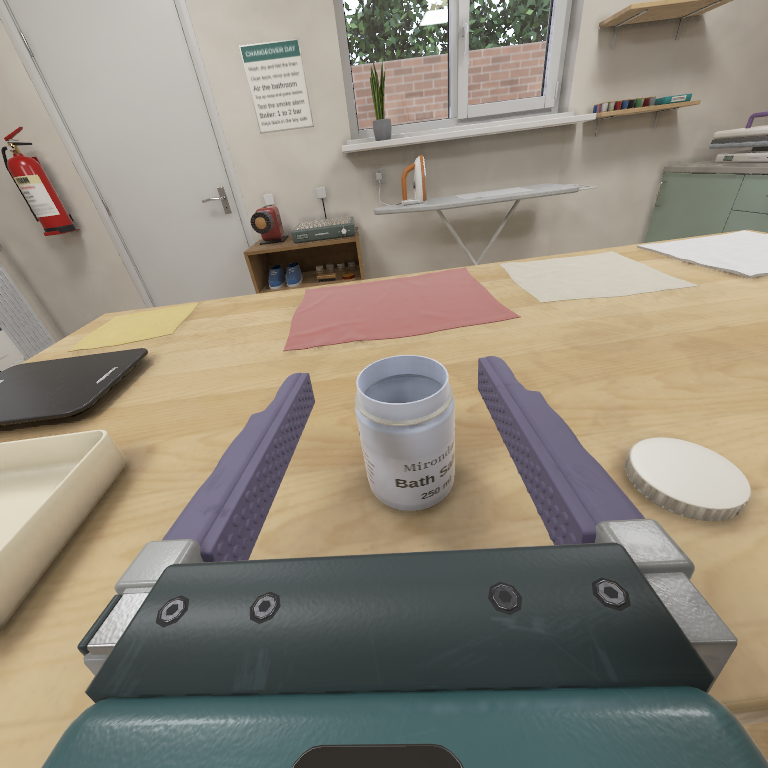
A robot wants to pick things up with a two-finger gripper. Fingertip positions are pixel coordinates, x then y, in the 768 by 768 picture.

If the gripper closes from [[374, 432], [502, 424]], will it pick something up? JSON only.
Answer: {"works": false, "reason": "finger_hits_object"}

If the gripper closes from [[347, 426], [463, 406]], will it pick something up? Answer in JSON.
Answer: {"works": true}

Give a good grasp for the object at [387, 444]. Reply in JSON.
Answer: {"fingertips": [[346, 435], [468, 421]]}

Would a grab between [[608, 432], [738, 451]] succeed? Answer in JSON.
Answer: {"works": false, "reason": "slips"}

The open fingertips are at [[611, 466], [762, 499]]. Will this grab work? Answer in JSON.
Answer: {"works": true}

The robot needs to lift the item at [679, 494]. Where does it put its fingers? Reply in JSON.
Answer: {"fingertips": [[612, 450], [767, 517]]}

